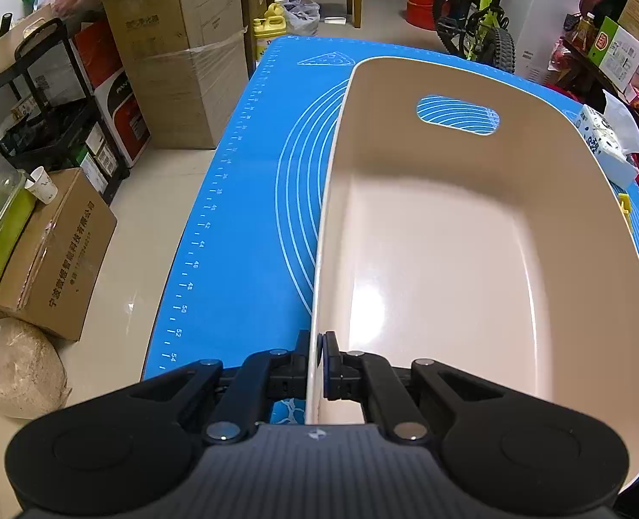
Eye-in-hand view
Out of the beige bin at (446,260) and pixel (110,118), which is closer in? the beige bin at (446,260)
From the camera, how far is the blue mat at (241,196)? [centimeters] 28.2 cm
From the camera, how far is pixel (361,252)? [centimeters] 25.7 cm
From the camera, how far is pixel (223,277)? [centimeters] 24.2 cm
